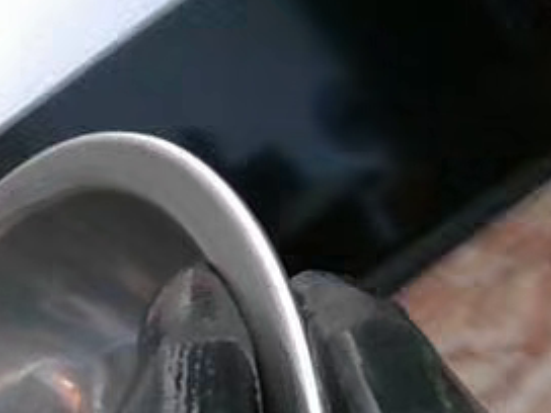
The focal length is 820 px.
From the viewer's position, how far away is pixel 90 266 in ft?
0.484

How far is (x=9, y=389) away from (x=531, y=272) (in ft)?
2.703

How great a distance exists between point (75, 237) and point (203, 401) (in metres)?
0.084

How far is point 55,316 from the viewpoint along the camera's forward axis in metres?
0.157

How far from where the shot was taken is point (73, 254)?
0.147 metres

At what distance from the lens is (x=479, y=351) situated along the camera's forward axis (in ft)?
2.623

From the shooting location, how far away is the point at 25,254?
0.151 metres

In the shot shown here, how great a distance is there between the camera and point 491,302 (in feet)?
2.951

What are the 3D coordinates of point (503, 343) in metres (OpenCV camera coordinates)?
(0.210, 0.129, 0.786)

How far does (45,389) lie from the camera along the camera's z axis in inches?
6.34

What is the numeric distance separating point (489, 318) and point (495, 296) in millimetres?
49

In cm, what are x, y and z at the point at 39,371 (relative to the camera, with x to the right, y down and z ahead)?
(-4.8, 3.4, 16.1)

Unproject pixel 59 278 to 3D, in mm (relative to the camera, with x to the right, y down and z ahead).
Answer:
(-42, 14, 152)

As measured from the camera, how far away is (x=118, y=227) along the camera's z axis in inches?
5.35

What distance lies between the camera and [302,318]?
8.1 centimetres
